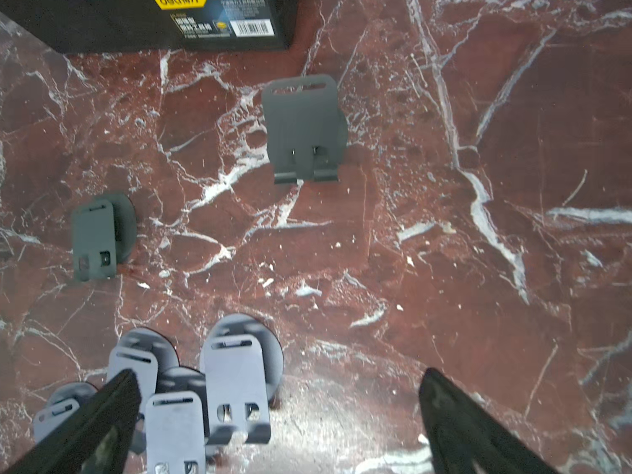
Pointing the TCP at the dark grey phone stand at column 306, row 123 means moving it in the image up.
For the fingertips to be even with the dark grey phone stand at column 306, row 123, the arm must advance 177 millimetres.
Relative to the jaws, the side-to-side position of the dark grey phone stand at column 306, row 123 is 23 millimetres right.
